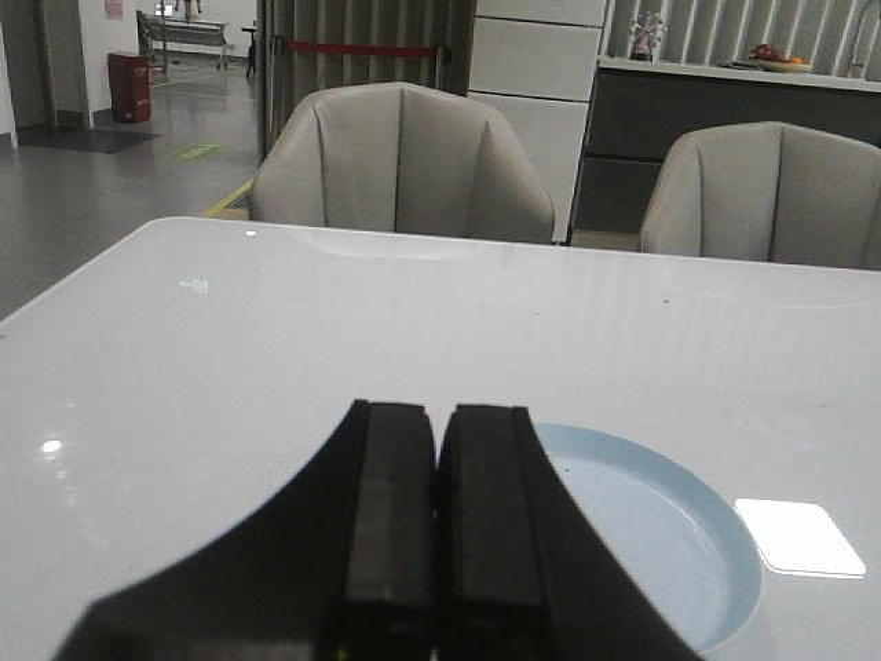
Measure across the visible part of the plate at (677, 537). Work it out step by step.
Real span ≈ 15.1 cm
Edges: (594, 431), (745, 623)
Span in the image = sqrt((745 - 594)^2 + (623 - 431)^2) = 244 px
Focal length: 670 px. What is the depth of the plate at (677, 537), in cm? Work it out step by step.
Distance from the camera = focal length * real span / span in the image = 670 * 15.1 / 244 = 41.5 cm
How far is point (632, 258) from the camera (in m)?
0.86
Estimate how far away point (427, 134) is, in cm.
114.0
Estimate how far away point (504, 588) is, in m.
0.07
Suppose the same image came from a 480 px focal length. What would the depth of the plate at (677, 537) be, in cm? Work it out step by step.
Distance from the camera = focal length * real span / span in the image = 480 * 15.1 / 244 = 29.7 cm
